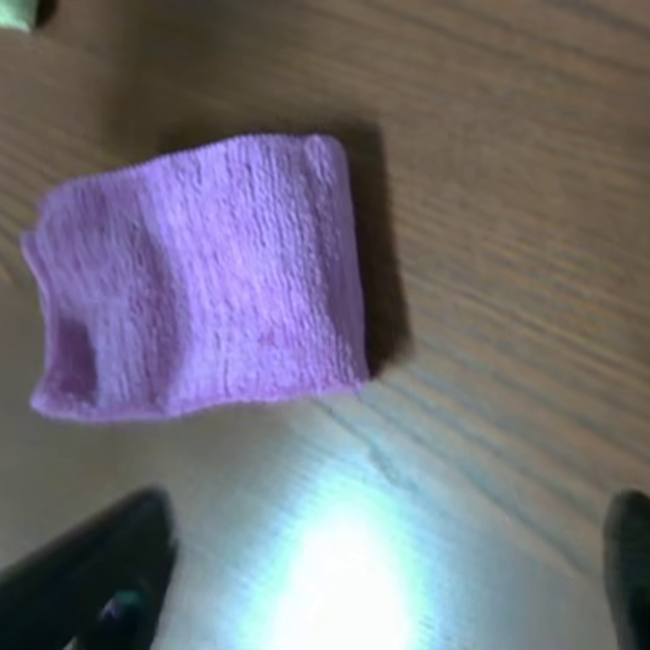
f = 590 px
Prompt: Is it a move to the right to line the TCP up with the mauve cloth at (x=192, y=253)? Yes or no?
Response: no

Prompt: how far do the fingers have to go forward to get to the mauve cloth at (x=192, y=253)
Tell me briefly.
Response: 162 mm in the pointing direction.

